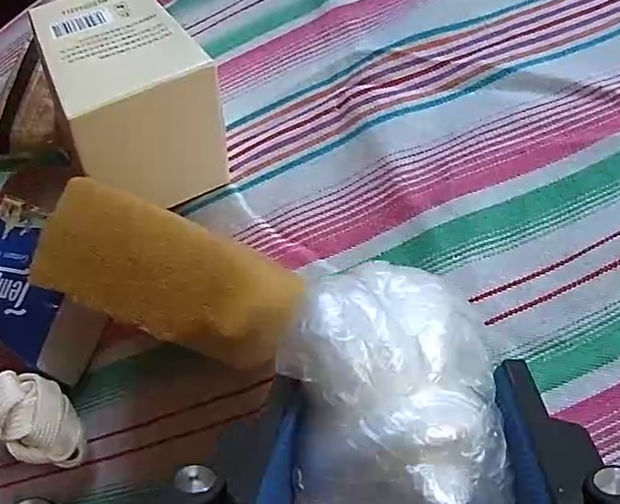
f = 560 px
Between the long yellow sponge near column 161, row 270 and the spot at pixel column 260, row 426, the one that lies farther from the camera is the long yellow sponge near column 161, row 270.
The picture puts the spot at pixel column 315, row 132 at a depth of 7.8 in.
Of the spot at pixel column 479, row 266 and the spot at pixel column 557, row 383, the camera is closer to the spot at pixel column 557, row 383.
